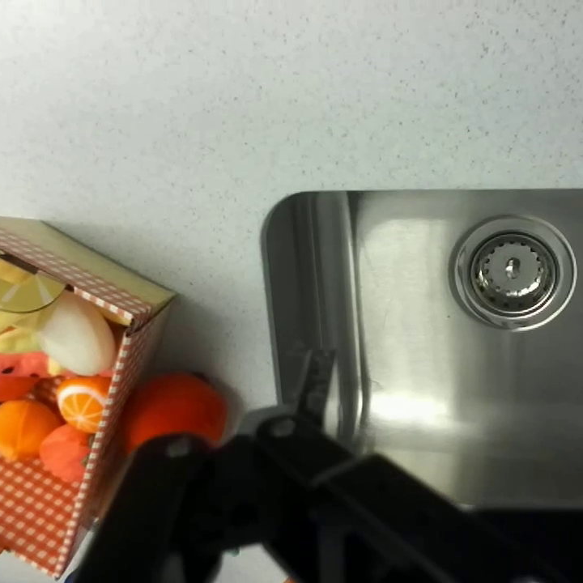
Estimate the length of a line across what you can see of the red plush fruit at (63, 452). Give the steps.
Real size: about 4.5 cm
Endpoints: (57, 476), (71, 425)
Size in pixels = sqrt((71 - 57)^2 + (476 - 425)^2) = 53 px
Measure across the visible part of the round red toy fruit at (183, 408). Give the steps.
Real size: about 7.7 cm
Endpoints: (123, 416), (225, 404)
Size in pixels = sqrt((225 - 123)^2 + (416 - 404)^2) = 103 px
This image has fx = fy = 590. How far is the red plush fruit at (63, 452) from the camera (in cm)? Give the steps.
Distance from the camera = focal length * real size / size in pixels = 590 * 4.5 / 53 = 50.1 cm
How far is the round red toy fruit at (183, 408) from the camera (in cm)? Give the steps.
Distance from the camera = focal length * real size / size in pixels = 590 * 7.7 / 103 = 44.1 cm
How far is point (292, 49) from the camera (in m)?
0.42
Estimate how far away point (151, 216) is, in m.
0.48
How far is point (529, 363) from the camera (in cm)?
60.7
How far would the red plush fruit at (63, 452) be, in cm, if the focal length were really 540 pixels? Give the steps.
Distance from the camera = focal length * real size / size in pixels = 540 * 4.5 / 53 = 45.8 cm
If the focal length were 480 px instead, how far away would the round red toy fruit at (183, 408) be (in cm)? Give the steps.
Distance from the camera = focal length * real size / size in pixels = 480 * 7.7 / 103 = 35.9 cm
